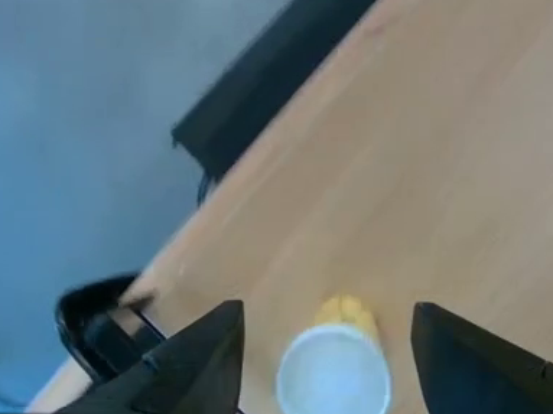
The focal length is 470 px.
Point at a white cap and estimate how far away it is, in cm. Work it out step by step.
Position in the image: (334, 381)
Edge pixels: (277, 382), (390, 382)
Size in the image = 390 - 277 = 113 px
Real size ≈ 2.6 cm
Distance from the camera = focal length · real size / size in the image = 470 · 2.6 / 113 = 10.8 cm
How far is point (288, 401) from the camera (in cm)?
11.0
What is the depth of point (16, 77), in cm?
122.9
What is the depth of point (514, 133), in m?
0.16
